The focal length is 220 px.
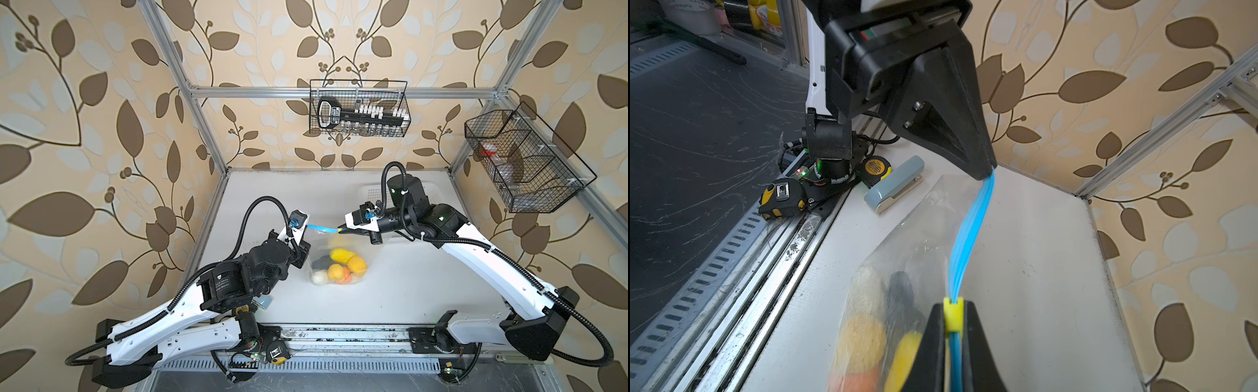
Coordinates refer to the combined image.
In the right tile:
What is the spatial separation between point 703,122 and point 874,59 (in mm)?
586

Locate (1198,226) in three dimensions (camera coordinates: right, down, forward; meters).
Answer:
(0.550, 0.076, 0.491)

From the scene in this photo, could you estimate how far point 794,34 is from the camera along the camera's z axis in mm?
581

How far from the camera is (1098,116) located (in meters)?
0.633

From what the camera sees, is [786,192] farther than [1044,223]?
No

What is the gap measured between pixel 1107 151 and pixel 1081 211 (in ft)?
0.655

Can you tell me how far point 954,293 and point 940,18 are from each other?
0.146 metres

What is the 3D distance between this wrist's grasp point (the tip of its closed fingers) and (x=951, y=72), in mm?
117

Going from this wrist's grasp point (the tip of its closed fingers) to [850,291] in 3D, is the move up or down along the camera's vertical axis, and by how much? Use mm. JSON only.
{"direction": "down", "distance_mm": 103}

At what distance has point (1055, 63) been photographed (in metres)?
0.554

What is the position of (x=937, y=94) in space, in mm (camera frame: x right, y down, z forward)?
(-8, -49, 120)

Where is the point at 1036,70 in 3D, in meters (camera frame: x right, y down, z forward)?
(0.218, -0.292, 0.572)

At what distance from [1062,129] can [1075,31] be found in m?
0.249

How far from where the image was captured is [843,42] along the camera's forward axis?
9.6 centimetres

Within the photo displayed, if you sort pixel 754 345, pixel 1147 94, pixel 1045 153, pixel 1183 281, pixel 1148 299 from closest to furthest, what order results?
pixel 754 345
pixel 1183 281
pixel 1148 299
pixel 1147 94
pixel 1045 153

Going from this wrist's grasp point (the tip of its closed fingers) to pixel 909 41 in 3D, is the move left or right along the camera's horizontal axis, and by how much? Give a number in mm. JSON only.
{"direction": "left", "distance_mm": 21}

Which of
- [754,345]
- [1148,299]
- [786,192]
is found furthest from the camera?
[1148,299]

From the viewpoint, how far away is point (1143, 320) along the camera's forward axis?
531 mm

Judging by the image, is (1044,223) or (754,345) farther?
(1044,223)

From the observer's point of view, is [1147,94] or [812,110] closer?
[812,110]

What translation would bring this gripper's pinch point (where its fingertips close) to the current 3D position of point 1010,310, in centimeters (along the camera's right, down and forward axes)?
(12.1, 18.3, 36.0)

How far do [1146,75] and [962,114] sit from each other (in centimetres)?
66.7

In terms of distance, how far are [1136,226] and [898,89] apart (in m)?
0.755

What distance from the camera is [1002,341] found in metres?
0.416

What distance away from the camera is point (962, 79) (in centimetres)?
12.9

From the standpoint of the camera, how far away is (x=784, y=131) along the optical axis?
1.627 feet

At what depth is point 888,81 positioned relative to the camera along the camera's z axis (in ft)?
0.369
